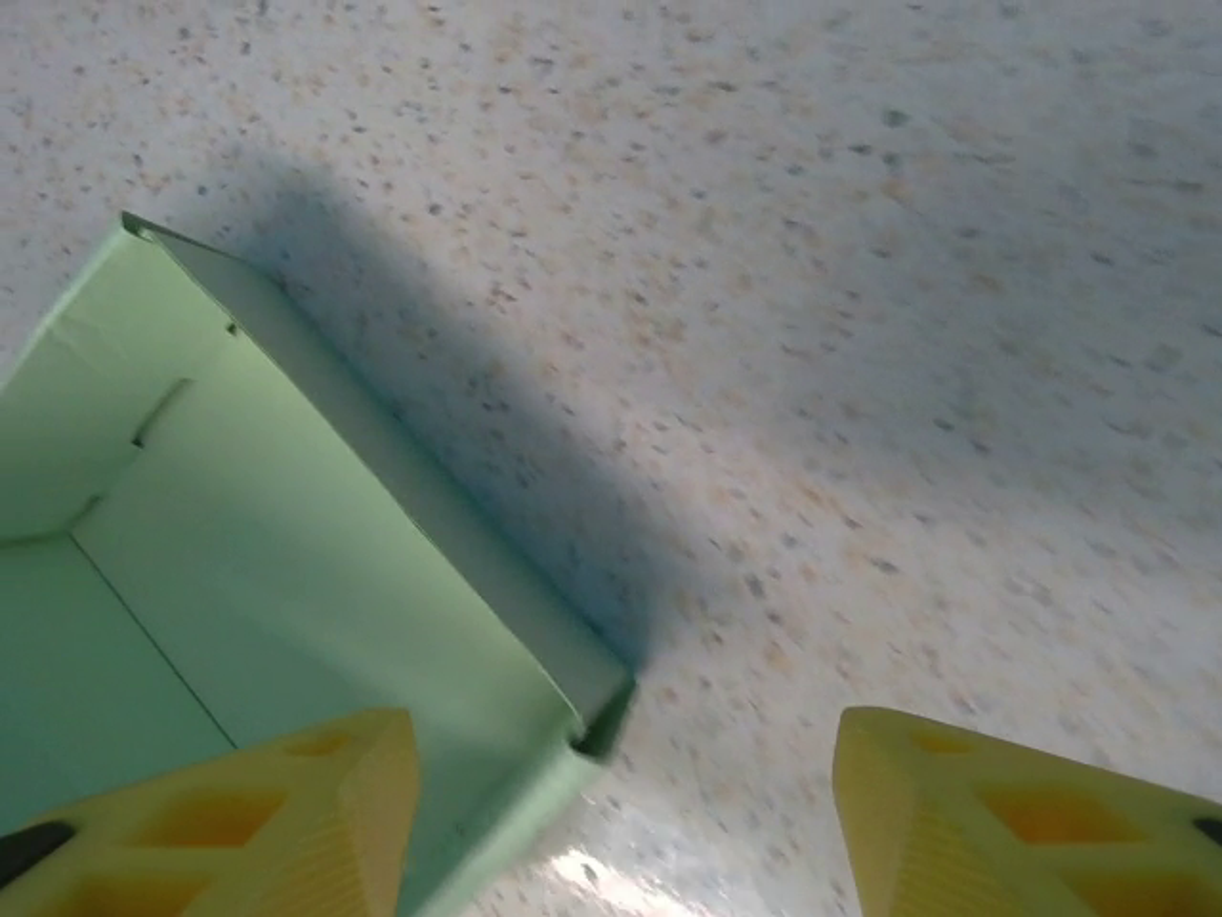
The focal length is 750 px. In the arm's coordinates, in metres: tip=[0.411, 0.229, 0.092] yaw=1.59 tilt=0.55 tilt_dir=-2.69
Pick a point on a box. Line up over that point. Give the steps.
Box: at (239, 562)
Going straight down, the gripper lands at: (712, 629)
Gap right in the picture ≈ -0.131 m
Gap up in the picture ≈ 0.014 m
Picture right, in the arm's axes = (cos(yaw), sin(yaw)) = (cos(1.59), sin(1.59)) = (-0.019, 1.000)
Picture up, in the arm's axes = (-sin(yaw), cos(yaw)) = (-1.000, -0.019)
Move = gap right × picture right + gap up × picture up = -0.131 × (-0.019, 1.000) + 0.014 × (-1.000, -0.019) = (-0.012, -0.131) m
Target = tip + move = (0.411, 0.229) + (-0.012, -0.131) = (0.399, 0.098) m
Distance to move = √((-0.012)² + (-0.131)²) = 0.132 m
Lined up before the move (within 0.02 m)? 0.132 ≥ 0.02, so no
